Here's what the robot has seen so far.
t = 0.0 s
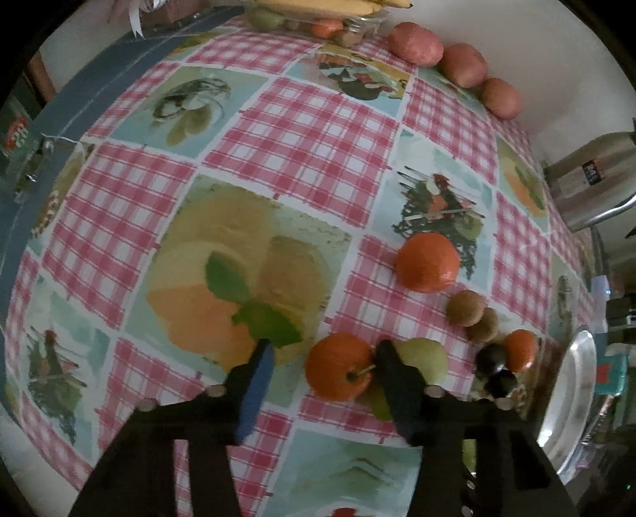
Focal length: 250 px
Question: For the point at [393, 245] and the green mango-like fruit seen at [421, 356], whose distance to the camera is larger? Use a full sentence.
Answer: From the camera's viewpoint, the farther of the point at [393, 245] and the green mango-like fruit seen at [421, 356] is the point at [393, 245].

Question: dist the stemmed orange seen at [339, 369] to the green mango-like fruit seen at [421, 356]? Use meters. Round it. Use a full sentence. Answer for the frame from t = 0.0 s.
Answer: The stemmed orange seen at [339, 369] and the green mango-like fruit seen at [421, 356] are 0.04 metres apart.

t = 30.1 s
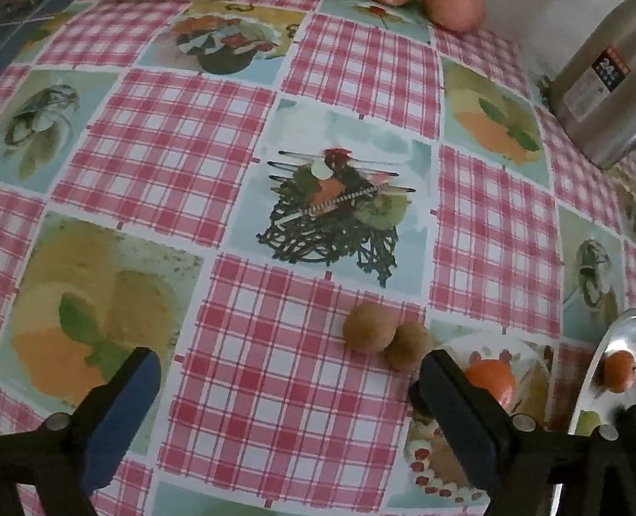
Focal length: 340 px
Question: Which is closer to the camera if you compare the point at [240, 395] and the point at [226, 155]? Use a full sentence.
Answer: Of the point at [240, 395] and the point at [226, 155], the shallower in depth is the point at [240, 395].

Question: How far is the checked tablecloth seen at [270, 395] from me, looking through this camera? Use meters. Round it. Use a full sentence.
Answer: The checked tablecloth seen at [270, 395] sits 0.16 metres from the camera.

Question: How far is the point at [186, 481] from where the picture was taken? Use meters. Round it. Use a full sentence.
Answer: The z-distance from the camera to the point at [186, 481] is 0.14 metres.

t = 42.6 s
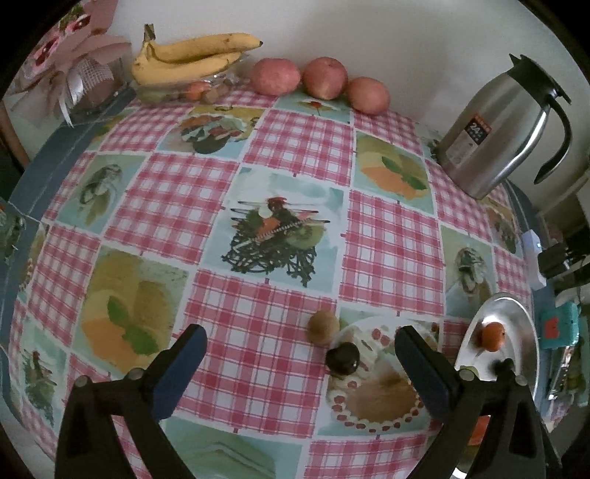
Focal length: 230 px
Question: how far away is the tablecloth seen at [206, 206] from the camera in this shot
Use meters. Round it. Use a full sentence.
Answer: The tablecloth seen at [206, 206] lies at roughly 0.20 metres from the camera.

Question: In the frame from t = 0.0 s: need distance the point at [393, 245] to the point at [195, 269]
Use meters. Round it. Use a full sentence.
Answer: Measured point to point, the point at [393, 245] and the point at [195, 269] are 0.13 metres apart.

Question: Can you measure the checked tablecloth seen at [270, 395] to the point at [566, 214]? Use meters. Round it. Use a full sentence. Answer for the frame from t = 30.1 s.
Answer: The point at [566, 214] lies at a distance from the checked tablecloth seen at [270, 395] of about 0.28 metres.

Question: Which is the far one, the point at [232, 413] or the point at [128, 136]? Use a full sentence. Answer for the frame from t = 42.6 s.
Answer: Between the point at [128, 136] and the point at [232, 413], the one that lies farther from the camera is the point at [128, 136].

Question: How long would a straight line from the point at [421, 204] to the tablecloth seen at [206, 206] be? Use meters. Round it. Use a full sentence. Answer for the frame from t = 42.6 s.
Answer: distance from the point at [421, 204] to the tablecloth seen at [206, 206] is roughly 0.25 metres

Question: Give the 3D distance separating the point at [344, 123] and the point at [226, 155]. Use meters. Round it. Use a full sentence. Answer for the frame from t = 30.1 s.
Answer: Going straight from the point at [344, 123] to the point at [226, 155] covers 0.08 metres.

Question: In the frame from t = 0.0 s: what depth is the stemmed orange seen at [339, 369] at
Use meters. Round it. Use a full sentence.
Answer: Along the camera's viewing axis, the stemmed orange seen at [339, 369] is 0.11 metres out.

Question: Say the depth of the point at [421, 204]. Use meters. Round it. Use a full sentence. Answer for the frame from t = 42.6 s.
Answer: The camera sees the point at [421, 204] at a depth of 0.25 metres.

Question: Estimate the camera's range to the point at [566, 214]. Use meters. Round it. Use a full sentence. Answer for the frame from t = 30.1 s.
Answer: The distance between the lens and the point at [566, 214] is 0.24 metres.

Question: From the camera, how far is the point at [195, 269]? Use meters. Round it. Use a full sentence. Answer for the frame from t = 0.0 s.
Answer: Looking through the camera, the point at [195, 269] is about 0.13 metres away.

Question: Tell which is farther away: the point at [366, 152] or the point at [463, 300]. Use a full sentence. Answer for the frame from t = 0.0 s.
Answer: Between the point at [366, 152] and the point at [463, 300], the object deeper in the scene is the point at [366, 152].

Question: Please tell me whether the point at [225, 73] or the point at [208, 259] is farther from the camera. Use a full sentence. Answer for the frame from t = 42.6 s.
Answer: When the point at [225, 73] and the point at [208, 259] are compared by camera distance, the farther is the point at [225, 73].

